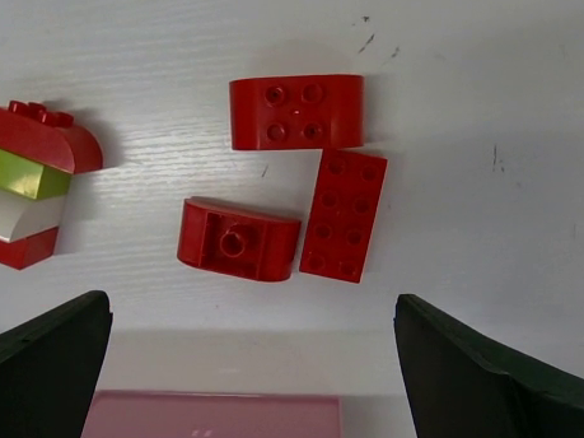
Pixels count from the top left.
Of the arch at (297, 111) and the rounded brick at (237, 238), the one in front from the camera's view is the arch.
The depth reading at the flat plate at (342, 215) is twenty-four centimetres.
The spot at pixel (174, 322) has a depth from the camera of twenty-eight centimetres.
